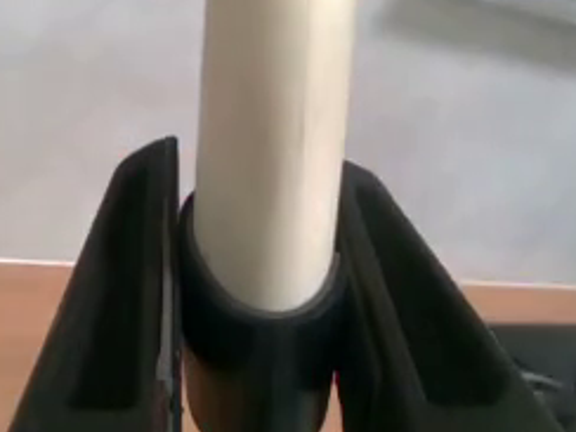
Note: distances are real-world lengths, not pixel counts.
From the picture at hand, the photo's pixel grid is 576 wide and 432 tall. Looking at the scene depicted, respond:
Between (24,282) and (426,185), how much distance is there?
0.481 meters

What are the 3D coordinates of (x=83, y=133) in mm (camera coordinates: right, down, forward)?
(-188, -76, 686)

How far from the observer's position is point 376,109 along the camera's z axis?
814mm

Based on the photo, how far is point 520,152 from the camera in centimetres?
95.5

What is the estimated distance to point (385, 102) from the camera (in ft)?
2.669

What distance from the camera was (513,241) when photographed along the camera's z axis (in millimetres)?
1082

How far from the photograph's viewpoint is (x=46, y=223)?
2.396 feet

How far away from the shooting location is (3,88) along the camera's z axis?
625 mm

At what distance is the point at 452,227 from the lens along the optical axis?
1005 millimetres

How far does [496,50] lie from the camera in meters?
0.832

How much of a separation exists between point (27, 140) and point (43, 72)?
70 millimetres

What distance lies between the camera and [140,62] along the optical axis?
664 mm

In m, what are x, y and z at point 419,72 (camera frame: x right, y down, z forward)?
(0.133, -0.148, 0.806)

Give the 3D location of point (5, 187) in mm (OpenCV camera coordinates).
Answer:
(-263, -27, 687)
